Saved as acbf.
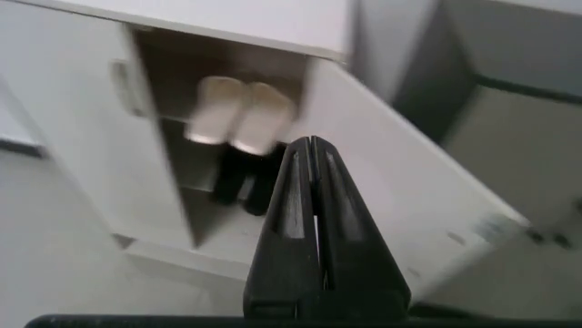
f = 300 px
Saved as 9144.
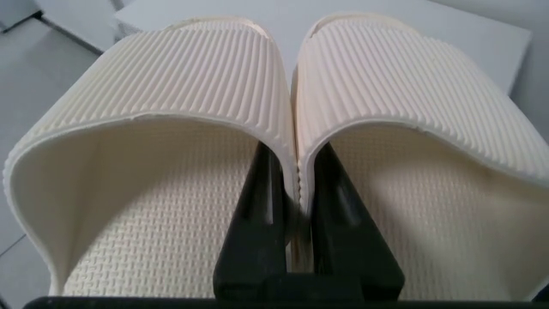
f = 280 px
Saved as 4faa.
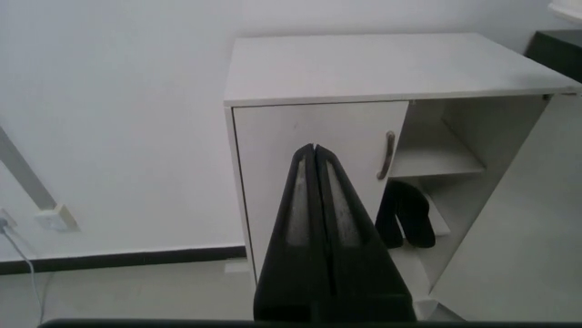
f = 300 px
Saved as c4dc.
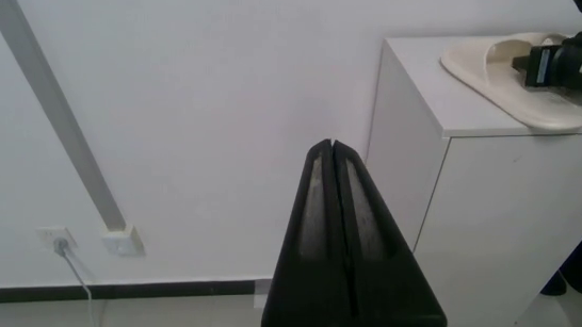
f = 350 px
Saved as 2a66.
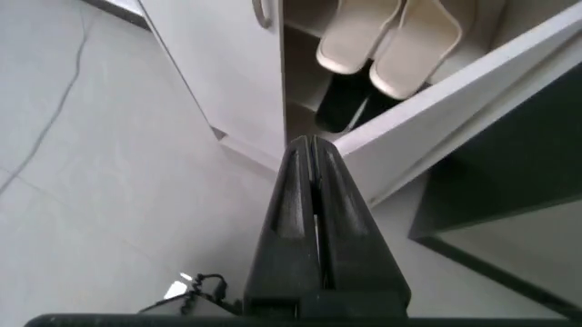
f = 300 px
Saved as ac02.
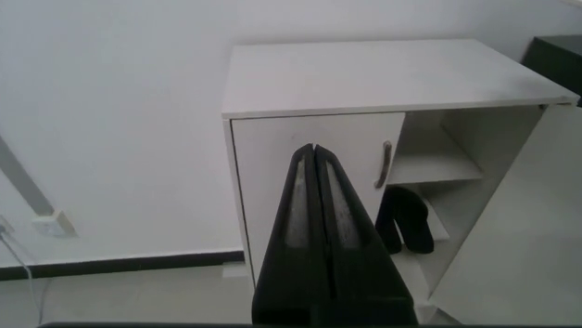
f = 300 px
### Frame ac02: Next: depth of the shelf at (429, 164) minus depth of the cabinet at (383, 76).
14.3 cm

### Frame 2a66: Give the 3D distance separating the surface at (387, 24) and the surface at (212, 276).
77.7 cm

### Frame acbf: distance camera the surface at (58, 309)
76.2 cm

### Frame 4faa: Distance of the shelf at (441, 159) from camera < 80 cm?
Yes

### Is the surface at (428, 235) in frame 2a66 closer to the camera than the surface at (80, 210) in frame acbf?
Yes

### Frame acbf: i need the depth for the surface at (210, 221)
84.8 cm

